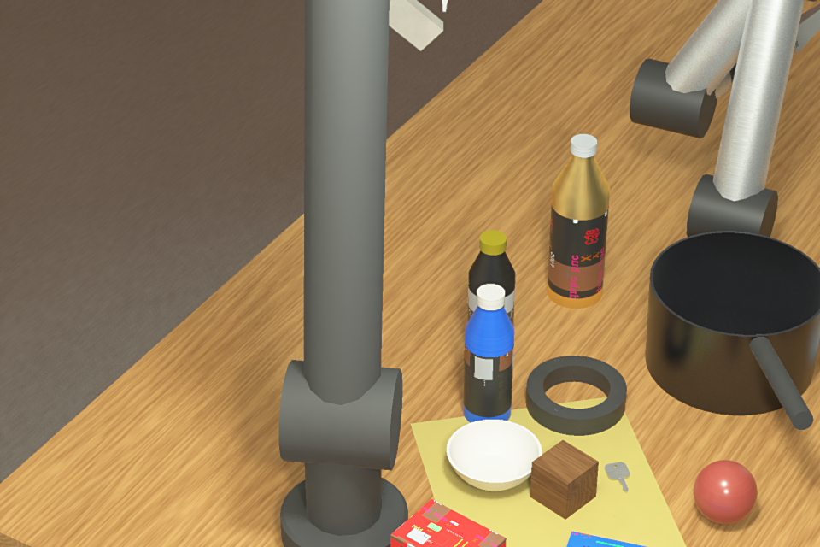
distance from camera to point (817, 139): 2.72 m.
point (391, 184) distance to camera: 2.63 m.
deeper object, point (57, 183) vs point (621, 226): Point (57, 183).
